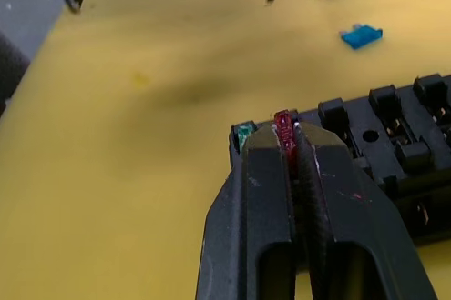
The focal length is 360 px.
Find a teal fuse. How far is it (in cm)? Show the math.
Location: (362, 35)
Edges: (344, 42), (376, 28)
Size in pixels = √((376 - 344)² + (42 - 28)²) = 35 px
Real size ≈ 2.2 cm
Distance from the camera = focal length · real size / size in pixels = 360 · 2.2 / 35 = 22.6 cm
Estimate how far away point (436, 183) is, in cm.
11.4
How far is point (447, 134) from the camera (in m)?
0.12
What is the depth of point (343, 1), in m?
0.25
